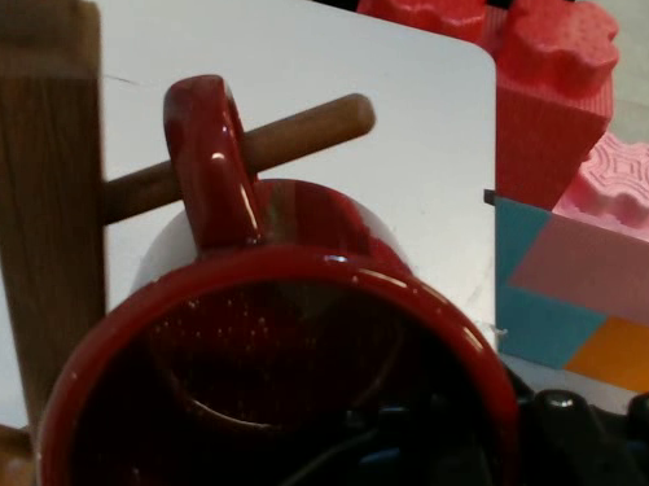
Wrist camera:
Question: Is point 283,106 more remote from the camera than point 618,360? Return a boolean.
Answer: False

Question: point 319,79 further from lens than point 516,267
Return a boolean.
Answer: False

Question: How do point 110,49 and point 606,188 compare, which is closer to the camera? Reply in plain English.
Answer: Of point 110,49 and point 606,188, the shallower in depth is point 110,49.

Question: So how far away from us is point 640,287 in this picture? Reply in plain English.
Answer: From the lens, point 640,287 is about 102.5 cm away.

Question: How far does point 618,360 sit from point 606,188? Reply in plain English.
Answer: Point 606,188 and point 618,360 sit about 34.0 cm from each other.

Question: Work out how far point 283,106 is from point 319,79. Reply in plain English.
Answer: A straight line from point 283,106 to point 319,79 would be 4.9 cm long.

